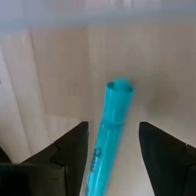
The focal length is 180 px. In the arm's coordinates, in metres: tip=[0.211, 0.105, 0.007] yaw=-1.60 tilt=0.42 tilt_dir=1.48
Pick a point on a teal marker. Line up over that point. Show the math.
Teal marker: at (110, 133)
Going straight down, the gripper lands at: (119, 125)
Error right in the picture: about -0.005 m
Error up in the picture: about -0.006 m
Picture right, in the arm's axes = (cos(yaw), sin(yaw)) = (cos(-1.60), sin(-1.60)) = (-0.029, -1.000)
Picture up, in the arm's axes = (-sin(yaw), cos(yaw)) = (1.000, -0.029)
Move = error right * picture right + error up * picture up = -0.005 * (-0.029, -1.000) + (-0.006) * (1.000, -0.029) = (-0.006, 0.005) m
Goal = tip + move = (0.211, 0.105) + (-0.006, 0.005) = (0.205, 0.110) m
Length of the move = sqrt((-0.006)^2 + 0.005^2) = 0.008 m
Lined up before the move (within 0.02 m)? 0.008 < 0.02, so yes
